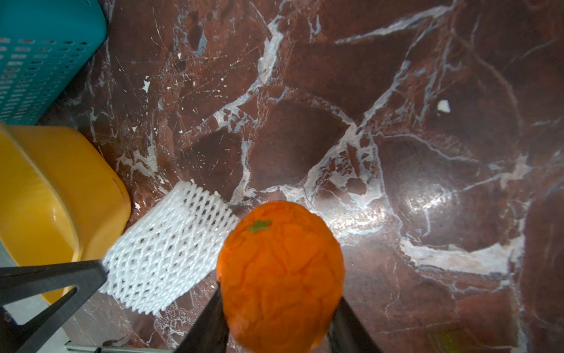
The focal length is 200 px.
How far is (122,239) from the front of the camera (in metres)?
0.142

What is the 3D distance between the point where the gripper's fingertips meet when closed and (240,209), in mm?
106

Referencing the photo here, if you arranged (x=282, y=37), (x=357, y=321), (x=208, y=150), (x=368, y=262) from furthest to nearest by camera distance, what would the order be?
(x=208, y=150)
(x=368, y=262)
(x=282, y=37)
(x=357, y=321)

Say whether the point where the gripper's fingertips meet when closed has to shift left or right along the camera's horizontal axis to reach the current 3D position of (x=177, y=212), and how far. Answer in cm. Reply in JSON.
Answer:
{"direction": "left", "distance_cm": 7.2}

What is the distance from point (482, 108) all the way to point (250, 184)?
160 millimetres

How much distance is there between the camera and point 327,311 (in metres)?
0.068

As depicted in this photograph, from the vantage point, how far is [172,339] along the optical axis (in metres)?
0.319

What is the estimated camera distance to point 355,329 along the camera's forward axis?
0.200ft

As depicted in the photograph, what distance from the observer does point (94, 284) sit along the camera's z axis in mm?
142

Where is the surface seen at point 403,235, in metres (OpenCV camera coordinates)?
(0.092, 0.039, 0.143)

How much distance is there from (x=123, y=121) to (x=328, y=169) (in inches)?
8.99

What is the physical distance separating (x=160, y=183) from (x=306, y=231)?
20.6cm

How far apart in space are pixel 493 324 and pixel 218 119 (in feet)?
0.814

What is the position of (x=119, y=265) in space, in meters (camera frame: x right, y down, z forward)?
(-0.114, 0.059, 0.144)

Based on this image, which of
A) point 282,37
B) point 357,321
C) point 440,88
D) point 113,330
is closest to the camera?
point 357,321

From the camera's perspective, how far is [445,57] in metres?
0.109

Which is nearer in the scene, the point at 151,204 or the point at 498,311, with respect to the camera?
the point at 498,311

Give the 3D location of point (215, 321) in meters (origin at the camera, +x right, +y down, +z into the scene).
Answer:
(-0.020, 0.044, 0.065)

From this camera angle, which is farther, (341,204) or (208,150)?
(208,150)

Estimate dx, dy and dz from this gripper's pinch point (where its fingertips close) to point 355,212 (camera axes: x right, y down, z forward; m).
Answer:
(0.060, -0.026, 0.056)

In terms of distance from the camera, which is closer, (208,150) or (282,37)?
(282,37)

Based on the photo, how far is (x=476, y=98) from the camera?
109mm

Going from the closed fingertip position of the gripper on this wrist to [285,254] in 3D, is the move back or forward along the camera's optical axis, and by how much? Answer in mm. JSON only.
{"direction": "back", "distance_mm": 24}

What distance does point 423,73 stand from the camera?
0.114 metres

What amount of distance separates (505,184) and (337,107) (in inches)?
4.13

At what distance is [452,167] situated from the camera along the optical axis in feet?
0.398

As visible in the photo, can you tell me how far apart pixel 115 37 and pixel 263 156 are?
0.186 m
